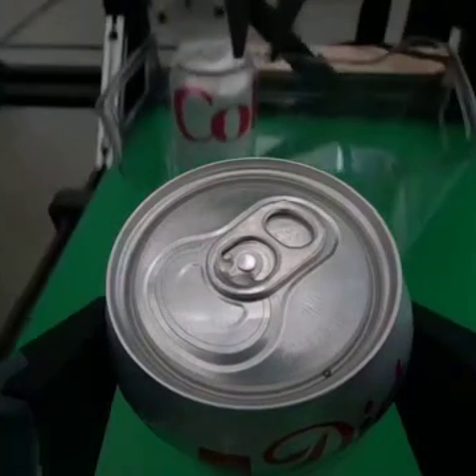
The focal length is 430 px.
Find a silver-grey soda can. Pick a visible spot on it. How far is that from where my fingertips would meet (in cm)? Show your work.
Where the fingertips would meet: at (241, 312), depth ≈ 10.9 cm
Silver-grey soda can: at (262, 321), depth ≈ 7.4 cm
Forward = object depth - fingertip depth = 7.4 - 10.9 = -3.5 cm
Right of the fingertips ≈ 0.0 cm
Down from the fingertips ≈ -0.4 cm
Distance = √(forward² + right² + down²) = √((-3.5)² + 0.0² + (-0.4)²) = 3.5 cm
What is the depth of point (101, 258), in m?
0.357
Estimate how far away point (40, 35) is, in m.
2.495
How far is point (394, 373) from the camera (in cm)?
7.8
